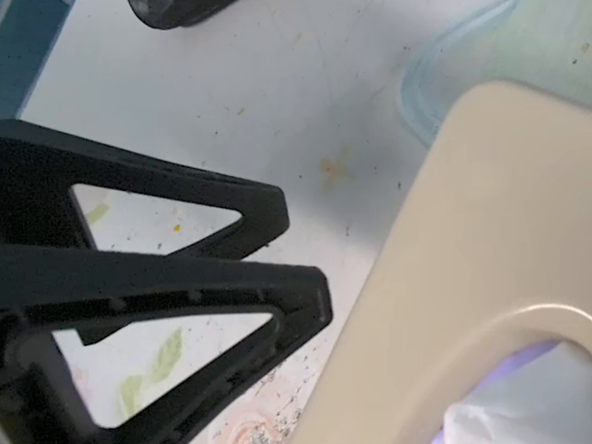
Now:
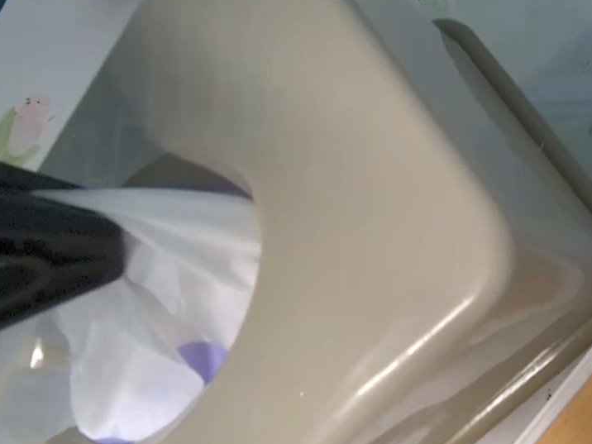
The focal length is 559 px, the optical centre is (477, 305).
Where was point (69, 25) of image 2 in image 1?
[136, 58]
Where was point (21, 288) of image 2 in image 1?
moved
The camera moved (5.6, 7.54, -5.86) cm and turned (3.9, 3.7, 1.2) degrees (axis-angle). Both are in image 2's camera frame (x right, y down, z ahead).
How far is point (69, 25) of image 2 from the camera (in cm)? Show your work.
Same point in image 1: (136, 58)
Lens distortion: small, but non-square pixels can throw off triangulation
Estimated depth ~ 42.2 cm
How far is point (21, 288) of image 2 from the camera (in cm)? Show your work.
Same point in image 1: it moved, so can't triangulate
Estimated depth ~ 9.7 cm
